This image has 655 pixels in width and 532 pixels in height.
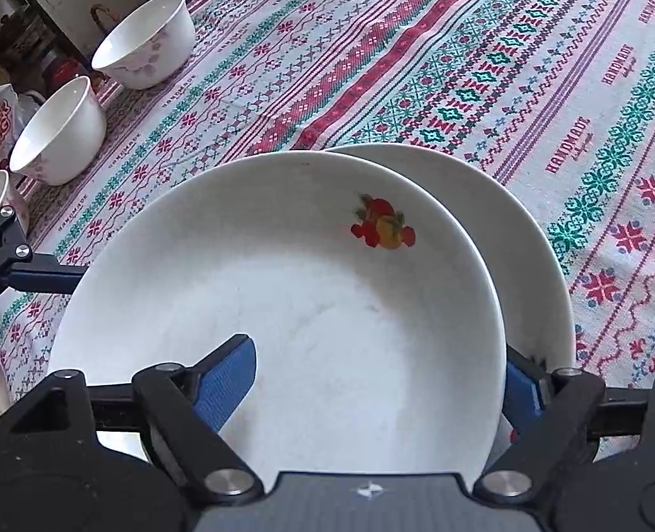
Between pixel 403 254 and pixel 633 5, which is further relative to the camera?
pixel 633 5

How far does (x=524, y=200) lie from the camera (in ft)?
0.672

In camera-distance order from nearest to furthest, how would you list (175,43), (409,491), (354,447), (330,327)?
(409,491) < (354,447) < (330,327) < (175,43)

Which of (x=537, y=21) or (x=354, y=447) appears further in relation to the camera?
(x=537, y=21)

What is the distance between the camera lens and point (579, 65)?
0.226 metres

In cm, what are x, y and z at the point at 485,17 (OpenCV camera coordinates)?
(10.5, -16.9, 27.5)

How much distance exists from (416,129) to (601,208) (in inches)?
4.43

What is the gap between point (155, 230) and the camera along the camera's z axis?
187 mm

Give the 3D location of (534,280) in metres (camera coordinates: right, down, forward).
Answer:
(0.065, 0.005, 0.139)

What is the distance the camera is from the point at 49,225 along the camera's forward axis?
382 mm

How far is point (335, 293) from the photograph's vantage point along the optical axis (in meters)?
0.176

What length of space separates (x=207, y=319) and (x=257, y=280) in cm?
2.7

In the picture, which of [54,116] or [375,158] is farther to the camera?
[54,116]

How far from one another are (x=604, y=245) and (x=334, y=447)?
5.46 inches

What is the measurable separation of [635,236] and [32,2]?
1.655 meters

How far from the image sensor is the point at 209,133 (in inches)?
13.10

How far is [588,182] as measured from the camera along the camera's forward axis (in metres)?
0.194

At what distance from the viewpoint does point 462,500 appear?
5.4cm

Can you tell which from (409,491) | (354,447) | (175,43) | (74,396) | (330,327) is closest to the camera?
(409,491)

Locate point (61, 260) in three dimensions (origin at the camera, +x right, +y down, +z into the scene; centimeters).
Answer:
(-22.1, -0.2, 34.5)

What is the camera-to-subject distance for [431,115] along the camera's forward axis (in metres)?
0.253

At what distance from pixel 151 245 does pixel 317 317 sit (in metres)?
0.076

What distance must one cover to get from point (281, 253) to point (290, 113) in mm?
151
